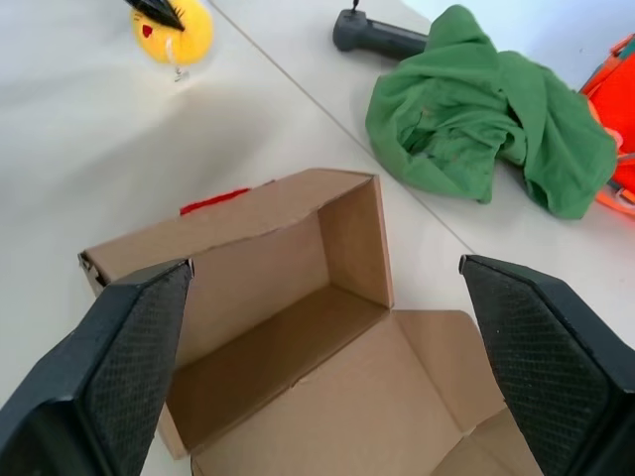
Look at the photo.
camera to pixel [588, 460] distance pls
~61 millimeters
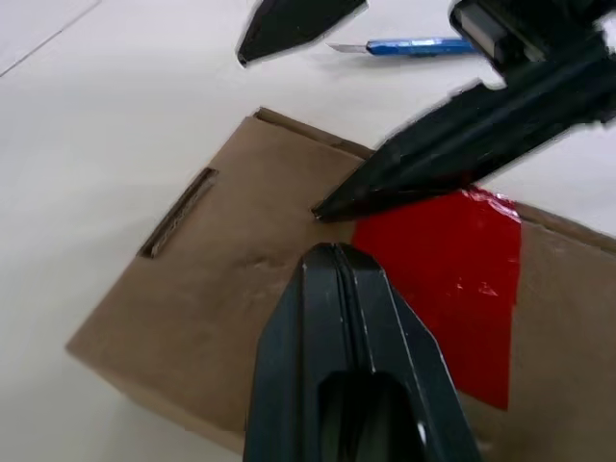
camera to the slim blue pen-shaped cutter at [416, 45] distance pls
~248 millimeters
